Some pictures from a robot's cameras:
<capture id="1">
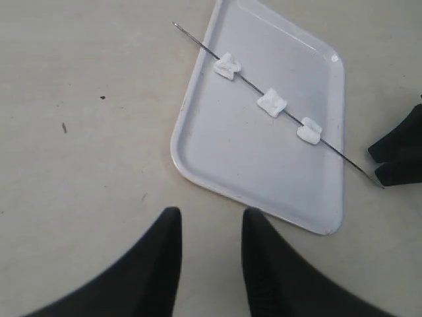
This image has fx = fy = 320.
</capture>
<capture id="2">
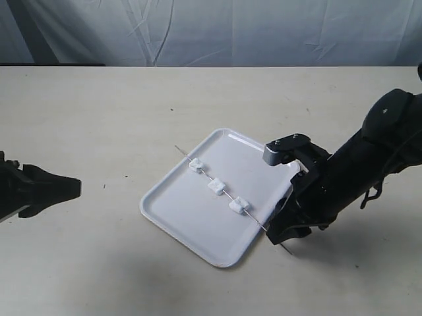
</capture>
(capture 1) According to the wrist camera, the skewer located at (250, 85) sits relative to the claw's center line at 0.2 in up.
